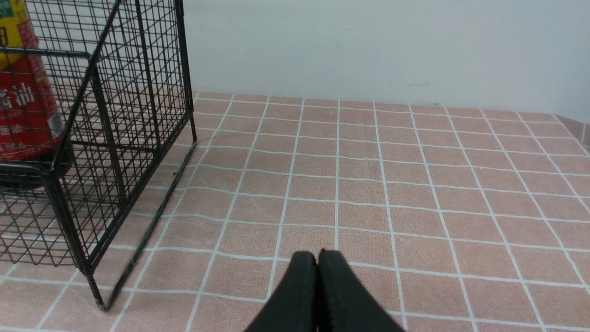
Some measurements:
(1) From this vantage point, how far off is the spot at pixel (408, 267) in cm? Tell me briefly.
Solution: 33.3 cm.
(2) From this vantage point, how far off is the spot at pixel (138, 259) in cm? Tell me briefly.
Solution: 32.4 cm.
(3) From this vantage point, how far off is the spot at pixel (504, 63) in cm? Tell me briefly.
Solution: 54.6 cm.
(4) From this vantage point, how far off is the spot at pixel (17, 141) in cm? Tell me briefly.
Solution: 30.1 cm.
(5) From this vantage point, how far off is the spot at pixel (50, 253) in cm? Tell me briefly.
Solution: 32.0 cm.
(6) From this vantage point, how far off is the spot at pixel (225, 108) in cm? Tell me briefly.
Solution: 54.4 cm.
